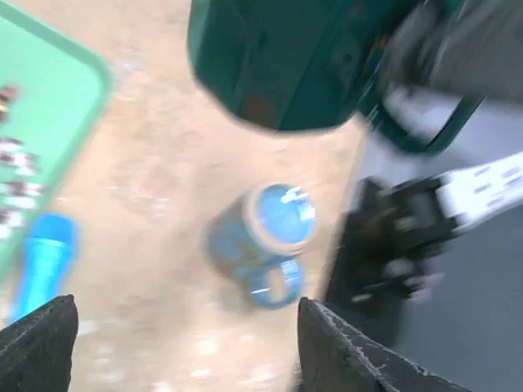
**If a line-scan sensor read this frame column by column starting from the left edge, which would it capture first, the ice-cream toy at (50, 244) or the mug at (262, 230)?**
The ice-cream toy.

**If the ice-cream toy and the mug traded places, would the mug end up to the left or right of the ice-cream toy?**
Left.

